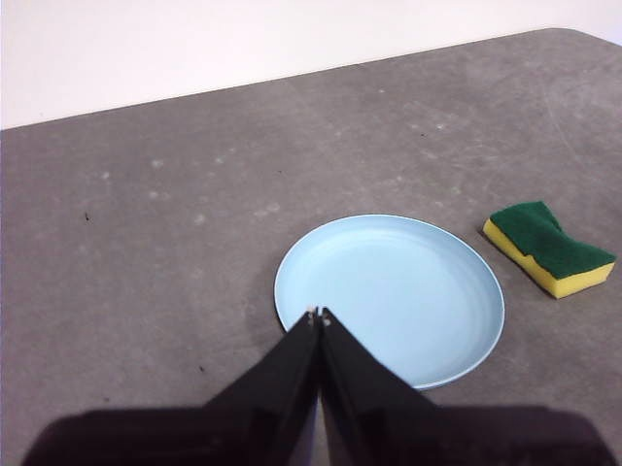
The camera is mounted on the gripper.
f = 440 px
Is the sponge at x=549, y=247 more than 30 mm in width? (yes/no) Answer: yes
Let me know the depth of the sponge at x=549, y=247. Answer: about 434 mm
